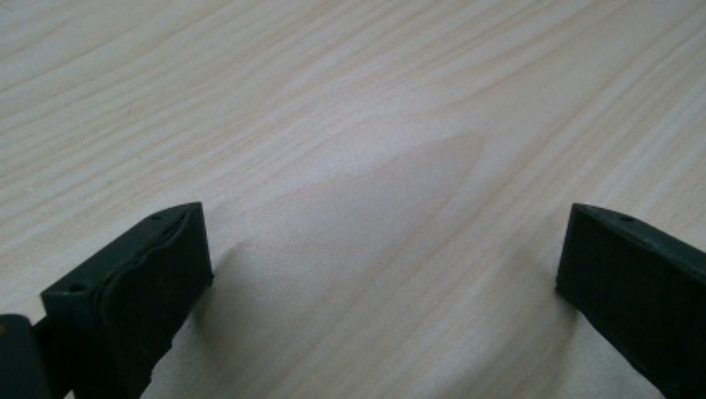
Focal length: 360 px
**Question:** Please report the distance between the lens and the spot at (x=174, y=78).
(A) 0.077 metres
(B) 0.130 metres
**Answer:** (B) 0.130 metres

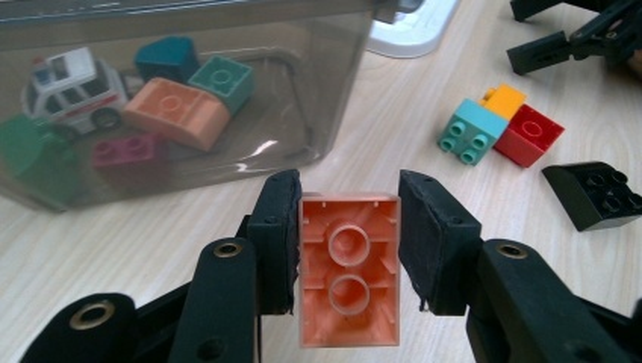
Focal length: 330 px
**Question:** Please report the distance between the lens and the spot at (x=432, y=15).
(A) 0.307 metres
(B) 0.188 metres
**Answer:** (A) 0.307 metres

